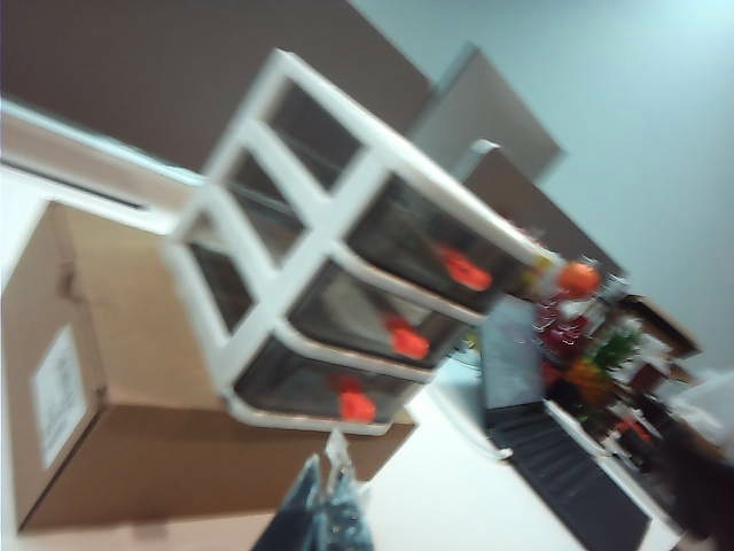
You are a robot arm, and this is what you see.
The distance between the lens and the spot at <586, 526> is 62.3 cm.
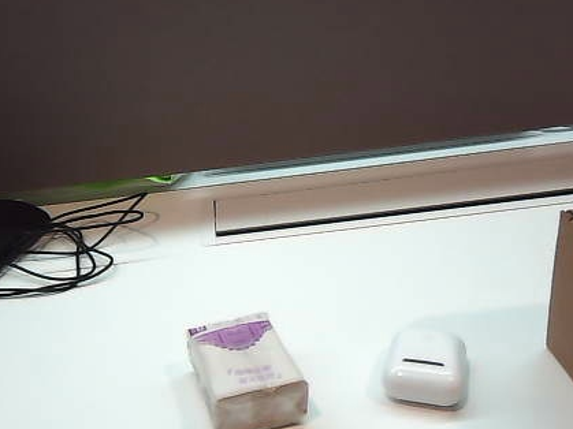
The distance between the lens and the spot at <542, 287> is 45.3 cm.
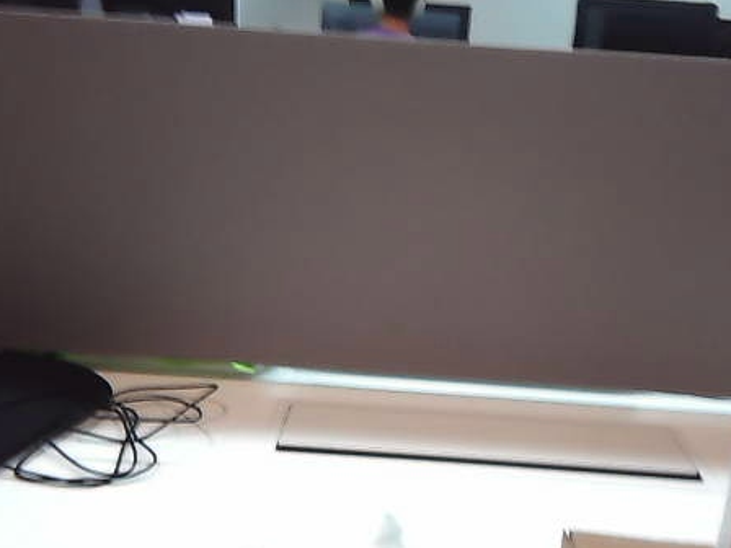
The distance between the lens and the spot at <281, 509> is 59.2 cm.
